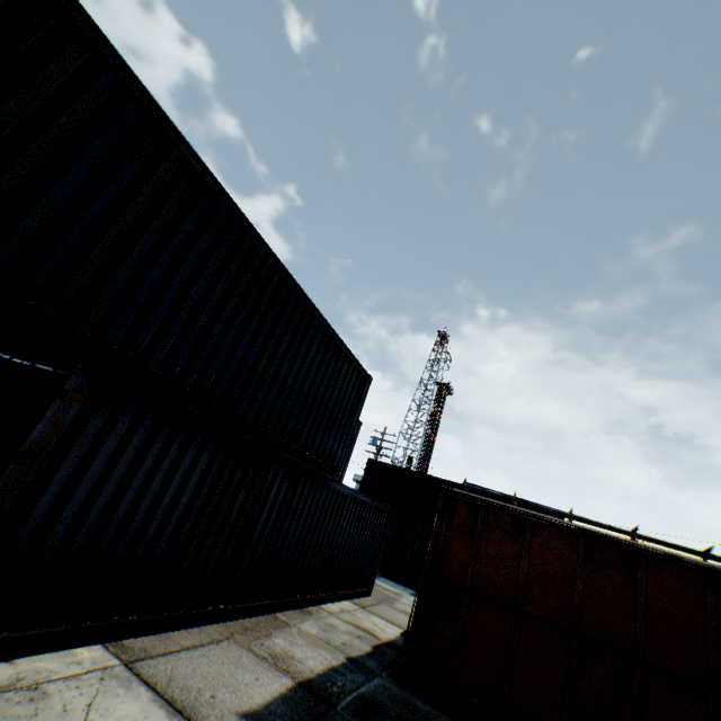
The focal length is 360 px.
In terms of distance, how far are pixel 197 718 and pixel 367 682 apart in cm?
334

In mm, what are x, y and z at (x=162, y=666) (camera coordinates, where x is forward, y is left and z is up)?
(4539, 2489, -3851)

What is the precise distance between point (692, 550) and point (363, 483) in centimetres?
1953

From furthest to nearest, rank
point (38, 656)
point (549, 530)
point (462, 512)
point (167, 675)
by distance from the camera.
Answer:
1. point (462, 512)
2. point (549, 530)
3. point (167, 675)
4. point (38, 656)

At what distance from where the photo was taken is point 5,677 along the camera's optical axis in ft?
11.4

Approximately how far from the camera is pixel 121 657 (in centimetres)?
442

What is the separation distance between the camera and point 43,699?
3.40 metres

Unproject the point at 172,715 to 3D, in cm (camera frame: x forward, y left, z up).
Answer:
(378, 196, -372)

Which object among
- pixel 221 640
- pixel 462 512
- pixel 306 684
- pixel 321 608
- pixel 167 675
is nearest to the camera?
pixel 167 675

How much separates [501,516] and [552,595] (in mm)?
1423

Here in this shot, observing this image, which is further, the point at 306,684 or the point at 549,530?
the point at 549,530

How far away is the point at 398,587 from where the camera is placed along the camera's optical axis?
53.9 feet

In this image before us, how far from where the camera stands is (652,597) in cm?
584

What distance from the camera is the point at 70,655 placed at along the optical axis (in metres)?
4.13

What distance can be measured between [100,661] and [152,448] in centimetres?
242

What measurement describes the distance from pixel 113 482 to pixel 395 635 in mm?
8274

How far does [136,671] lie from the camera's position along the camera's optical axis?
4.26 metres

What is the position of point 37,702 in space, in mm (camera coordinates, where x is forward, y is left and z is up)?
(3342, 2992, -3169)

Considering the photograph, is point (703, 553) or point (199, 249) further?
point (703, 553)

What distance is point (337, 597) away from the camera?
413 inches

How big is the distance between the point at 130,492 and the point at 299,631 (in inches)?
190

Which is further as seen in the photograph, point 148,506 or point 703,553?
point 703,553

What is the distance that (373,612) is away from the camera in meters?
10.7
